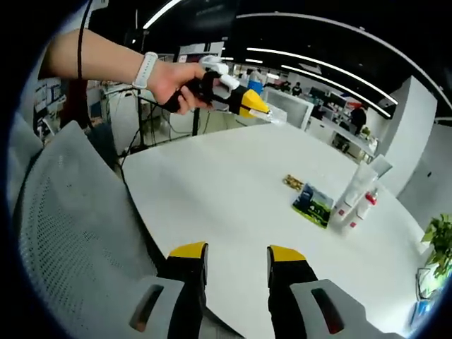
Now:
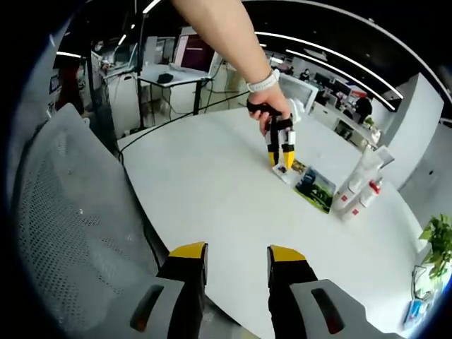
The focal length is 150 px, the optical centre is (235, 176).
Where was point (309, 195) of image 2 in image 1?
[307, 211]
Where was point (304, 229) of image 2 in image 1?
[302, 245]
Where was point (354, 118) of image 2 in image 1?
[351, 129]
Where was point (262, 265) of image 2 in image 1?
[262, 280]
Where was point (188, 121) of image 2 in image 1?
[188, 141]
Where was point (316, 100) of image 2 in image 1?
[312, 115]
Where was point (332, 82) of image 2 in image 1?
[327, 95]
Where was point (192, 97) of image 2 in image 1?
[191, 117]
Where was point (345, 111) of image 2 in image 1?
[341, 124]
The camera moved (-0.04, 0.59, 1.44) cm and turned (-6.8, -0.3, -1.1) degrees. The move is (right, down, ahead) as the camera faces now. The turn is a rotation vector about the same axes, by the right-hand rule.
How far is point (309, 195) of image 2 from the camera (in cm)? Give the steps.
In image 1: (307, 211)
Lens distortion: too large to triangulate
Depth by eye ~ 34.8 cm
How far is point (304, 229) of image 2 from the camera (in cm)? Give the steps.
In image 1: (302, 245)
Lens distortion: too large to triangulate
Depth by eye ~ 27.8 cm
